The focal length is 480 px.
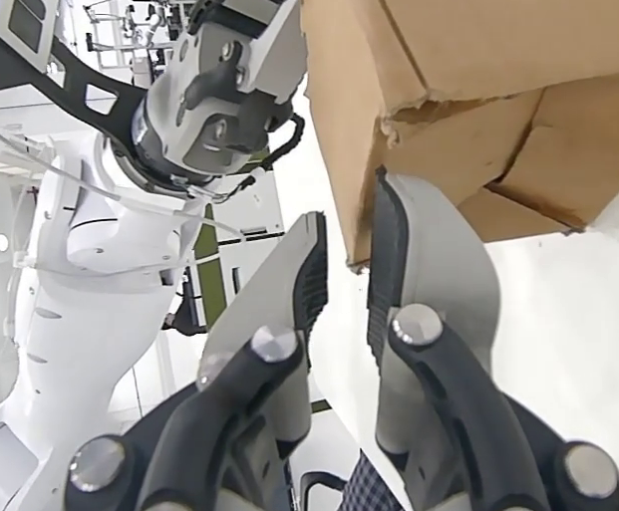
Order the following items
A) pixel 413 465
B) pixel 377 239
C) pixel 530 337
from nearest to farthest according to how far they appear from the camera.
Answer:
pixel 413 465 < pixel 377 239 < pixel 530 337

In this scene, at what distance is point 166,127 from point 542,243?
0.185m

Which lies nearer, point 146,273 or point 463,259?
point 463,259

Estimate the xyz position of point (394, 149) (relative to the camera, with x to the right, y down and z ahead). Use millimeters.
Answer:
(20, -26, 112)

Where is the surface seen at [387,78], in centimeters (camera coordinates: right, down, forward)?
(1.7, -3.9, 10.1)

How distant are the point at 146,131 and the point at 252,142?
72mm

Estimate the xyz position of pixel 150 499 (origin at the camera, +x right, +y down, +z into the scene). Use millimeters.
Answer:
(-21, 31, 66)

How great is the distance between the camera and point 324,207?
0.549m

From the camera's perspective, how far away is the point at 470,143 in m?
0.119

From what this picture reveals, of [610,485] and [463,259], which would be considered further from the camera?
[463,259]

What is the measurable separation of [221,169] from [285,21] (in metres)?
0.091

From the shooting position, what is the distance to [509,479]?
0.063 metres

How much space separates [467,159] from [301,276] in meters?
0.057

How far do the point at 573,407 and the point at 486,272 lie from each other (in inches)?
5.22

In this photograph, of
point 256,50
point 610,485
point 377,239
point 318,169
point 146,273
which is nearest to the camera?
point 610,485

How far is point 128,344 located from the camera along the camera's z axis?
367 mm

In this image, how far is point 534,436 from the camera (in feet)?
0.239

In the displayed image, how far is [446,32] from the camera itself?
0.337 ft

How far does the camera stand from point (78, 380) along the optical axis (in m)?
0.365

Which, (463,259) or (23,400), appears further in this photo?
(23,400)

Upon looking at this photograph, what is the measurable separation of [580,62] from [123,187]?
0.255 meters

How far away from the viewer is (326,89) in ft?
0.428

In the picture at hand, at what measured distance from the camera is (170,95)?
237 mm
